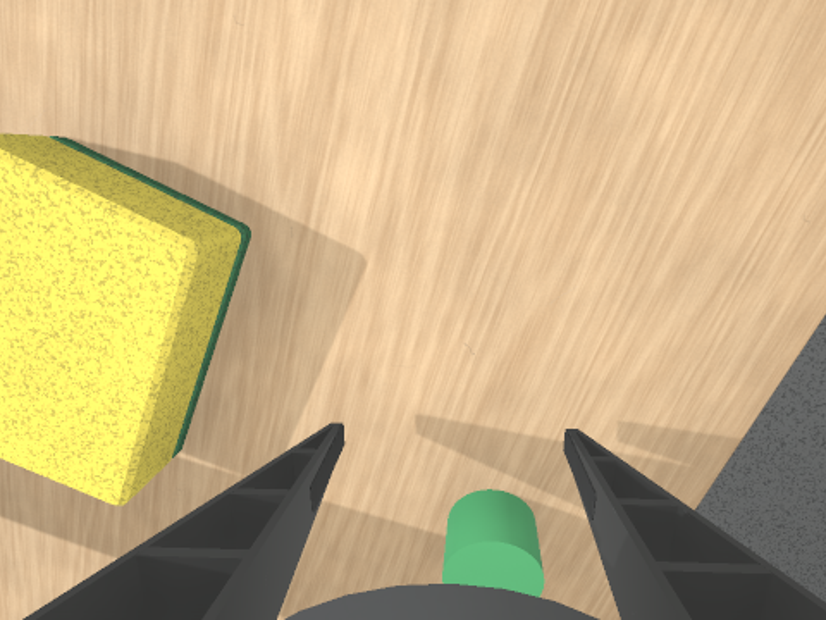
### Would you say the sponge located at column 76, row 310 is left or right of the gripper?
left

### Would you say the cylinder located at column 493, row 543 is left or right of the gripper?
right

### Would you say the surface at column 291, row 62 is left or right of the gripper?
left

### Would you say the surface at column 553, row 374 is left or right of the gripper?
right

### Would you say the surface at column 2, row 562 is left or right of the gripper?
left

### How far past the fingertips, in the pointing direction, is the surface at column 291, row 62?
Still 1.4cm.

